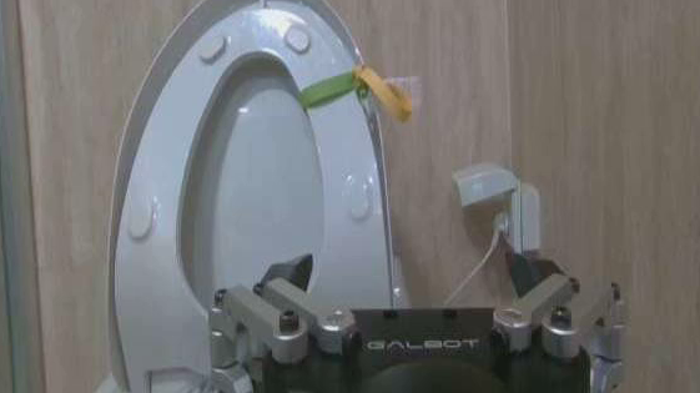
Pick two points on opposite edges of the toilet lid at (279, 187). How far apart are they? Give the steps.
True span ≈ 38.0 cm
Opposite edges: (112, 199), (384, 181)
Apparent span = sqrt((384 - 112)^2 + (199 - 181)^2) = 273 px
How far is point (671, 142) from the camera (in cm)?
42.8
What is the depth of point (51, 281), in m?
0.877
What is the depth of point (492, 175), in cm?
82.0
